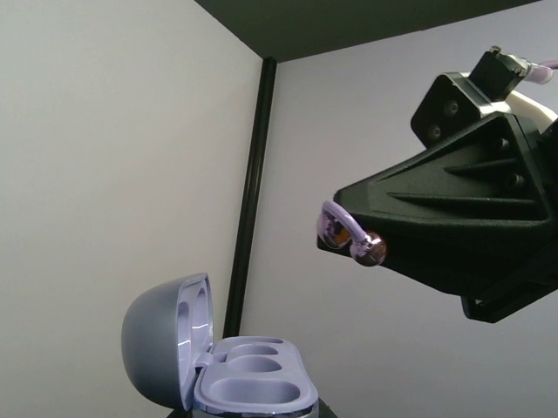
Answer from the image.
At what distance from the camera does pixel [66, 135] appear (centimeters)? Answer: 57.2 centimeters
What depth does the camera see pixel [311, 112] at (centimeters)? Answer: 90.1 centimeters
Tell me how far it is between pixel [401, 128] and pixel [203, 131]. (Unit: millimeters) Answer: 409 millimeters
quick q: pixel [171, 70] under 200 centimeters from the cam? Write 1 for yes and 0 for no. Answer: 1
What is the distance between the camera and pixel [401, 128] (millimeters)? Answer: 772 millimeters
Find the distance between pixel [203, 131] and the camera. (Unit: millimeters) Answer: 815 millimeters
